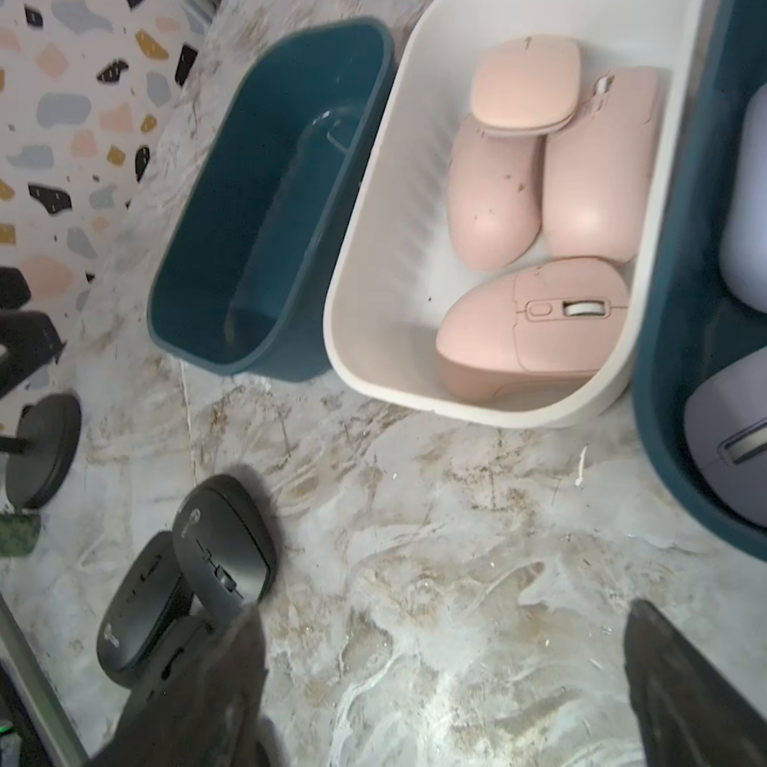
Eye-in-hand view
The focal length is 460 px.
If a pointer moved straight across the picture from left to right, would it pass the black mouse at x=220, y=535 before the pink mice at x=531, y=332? yes
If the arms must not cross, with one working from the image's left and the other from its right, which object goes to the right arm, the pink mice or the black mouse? the pink mice
